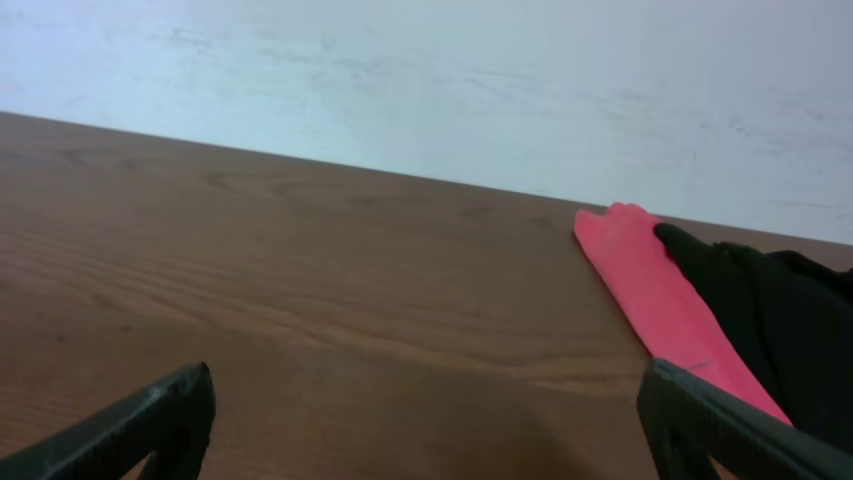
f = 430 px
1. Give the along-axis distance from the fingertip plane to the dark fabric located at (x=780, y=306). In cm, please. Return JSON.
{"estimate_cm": 25.2}
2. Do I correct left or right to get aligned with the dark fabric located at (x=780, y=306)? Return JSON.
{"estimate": "right"}
